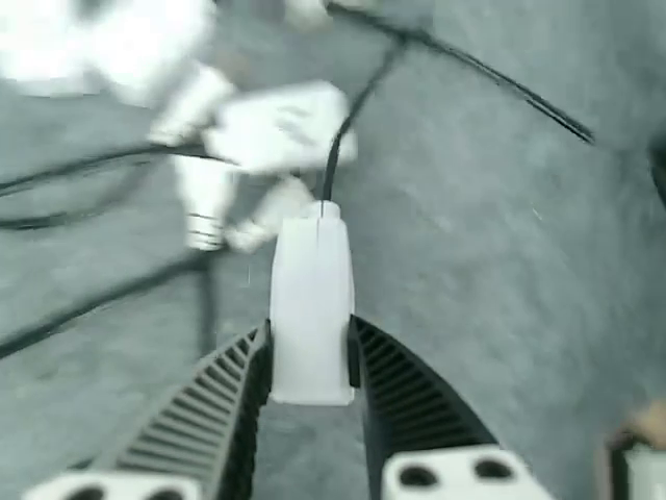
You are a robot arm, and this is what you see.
The estimated depth of the spot at (577, 21) from the camera is 236mm.
The depth at the spot at (349, 477) is 200mm.
The vector from the spot at (452, 192) to the spot at (349, 477) has a length of 135mm.
Between the spot at (577, 21) and the spot at (92, 188), the distance is 245mm.
The distance of the spot at (474, 36) from the spot at (533, 261) is about 112mm.
From the viewpoint of this photo, the spot at (585, 235) is 224mm away.
